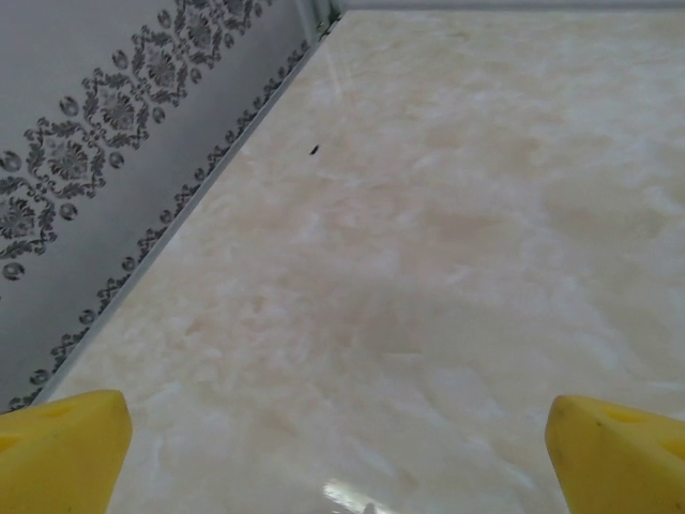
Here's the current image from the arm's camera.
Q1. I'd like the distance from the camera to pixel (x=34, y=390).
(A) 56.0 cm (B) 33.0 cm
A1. B

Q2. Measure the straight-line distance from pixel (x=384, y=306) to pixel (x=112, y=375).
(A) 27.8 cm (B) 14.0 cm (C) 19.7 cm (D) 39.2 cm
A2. C

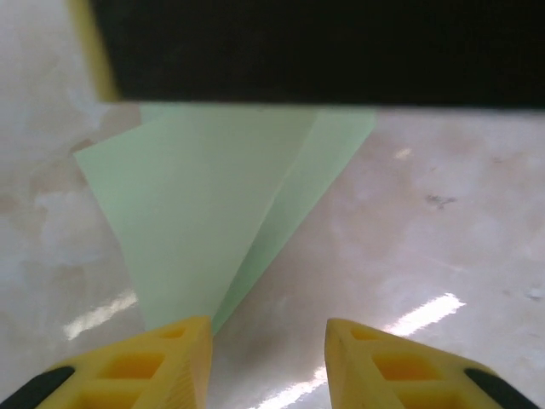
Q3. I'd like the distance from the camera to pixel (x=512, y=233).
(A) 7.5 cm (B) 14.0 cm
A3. B

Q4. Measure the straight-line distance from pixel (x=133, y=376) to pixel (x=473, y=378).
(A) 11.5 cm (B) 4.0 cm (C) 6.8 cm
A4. C

